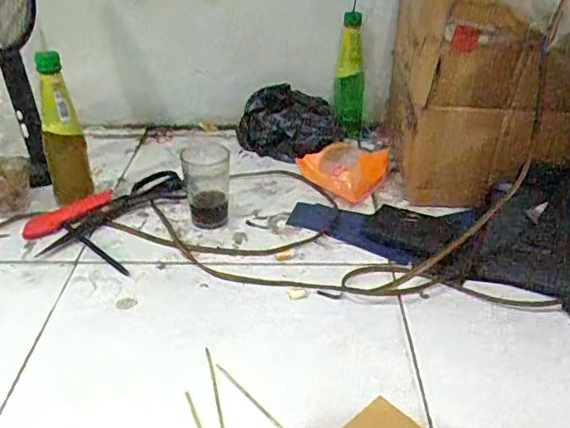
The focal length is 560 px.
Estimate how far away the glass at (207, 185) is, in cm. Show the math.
Edge pixels: (202, 142), (218, 228)
Actual size: about 12.0 cm
Apparent size = sqrt((218 - 202)^2 + (228 - 142)^2) = 87 px
Distance = focal length * actual size / apparent size = 560 * 12.0 / 87 = 77.2 cm
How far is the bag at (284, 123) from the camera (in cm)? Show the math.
Edge pixels: (236, 132), (344, 132)
Actual size: about 18.5 cm
Apparent size = 344 - 236 = 108 px
Distance = focal length * actual size / apparent size = 560 * 18.5 / 108 = 95.9 cm
